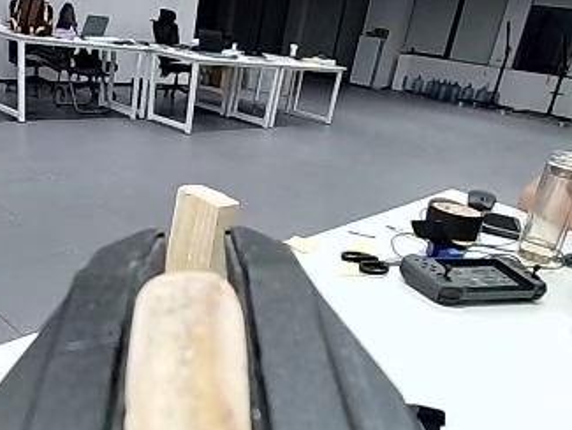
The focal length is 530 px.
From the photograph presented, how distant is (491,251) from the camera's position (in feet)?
3.139

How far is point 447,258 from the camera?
83.3cm

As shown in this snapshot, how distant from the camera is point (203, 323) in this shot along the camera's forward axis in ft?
0.225

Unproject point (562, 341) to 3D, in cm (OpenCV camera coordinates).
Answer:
(36.1, 16.7, 74.2)

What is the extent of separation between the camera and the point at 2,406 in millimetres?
57

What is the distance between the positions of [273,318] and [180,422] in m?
0.018

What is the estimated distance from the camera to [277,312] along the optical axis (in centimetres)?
7.0

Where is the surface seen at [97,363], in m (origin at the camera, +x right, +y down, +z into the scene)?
(-0.023, 0.018, 0.062)

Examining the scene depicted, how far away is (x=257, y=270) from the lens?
0.253 feet

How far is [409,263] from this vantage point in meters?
0.807

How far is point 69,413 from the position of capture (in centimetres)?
5.7

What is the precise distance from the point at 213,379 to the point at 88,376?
0.015 m

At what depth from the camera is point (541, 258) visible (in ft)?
3.143

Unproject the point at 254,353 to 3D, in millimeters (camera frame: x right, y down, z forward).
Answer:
(-4, 18, 67)
